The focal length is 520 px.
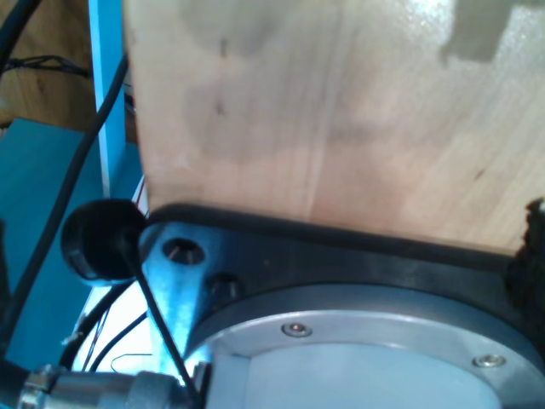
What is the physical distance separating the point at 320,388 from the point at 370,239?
4.0 centimetres

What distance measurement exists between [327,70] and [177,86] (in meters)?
0.032

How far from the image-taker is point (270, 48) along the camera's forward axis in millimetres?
102

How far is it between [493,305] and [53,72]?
1.213 metres

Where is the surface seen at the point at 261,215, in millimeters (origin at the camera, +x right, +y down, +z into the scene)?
(-2, 2, 137)

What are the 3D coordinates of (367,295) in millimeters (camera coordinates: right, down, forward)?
(25, 22, 134)

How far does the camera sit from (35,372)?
0.529ft

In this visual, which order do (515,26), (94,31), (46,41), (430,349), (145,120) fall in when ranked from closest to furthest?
(515,26) < (145,120) < (430,349) < (94,31) < (46,41)

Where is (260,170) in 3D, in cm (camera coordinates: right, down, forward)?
(-0.3, -0.9, 12.6)

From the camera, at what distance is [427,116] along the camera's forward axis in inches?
4.31

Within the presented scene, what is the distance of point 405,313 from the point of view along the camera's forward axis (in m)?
0.133

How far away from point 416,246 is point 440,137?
0.113ft

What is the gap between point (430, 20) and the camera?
0.095m

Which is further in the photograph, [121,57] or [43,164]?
[43,164]

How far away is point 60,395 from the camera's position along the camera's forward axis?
0.149 m

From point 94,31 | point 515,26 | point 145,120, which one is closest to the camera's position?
point 515,26

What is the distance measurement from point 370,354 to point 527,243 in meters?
0.049

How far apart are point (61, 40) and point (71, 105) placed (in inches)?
6.73

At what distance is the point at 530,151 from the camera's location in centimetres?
11.3

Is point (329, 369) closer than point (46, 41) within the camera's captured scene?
Yes

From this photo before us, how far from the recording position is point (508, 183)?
12.0cm

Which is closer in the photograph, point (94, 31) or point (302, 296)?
point (302, 296)

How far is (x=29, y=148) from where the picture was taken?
4.115 feet
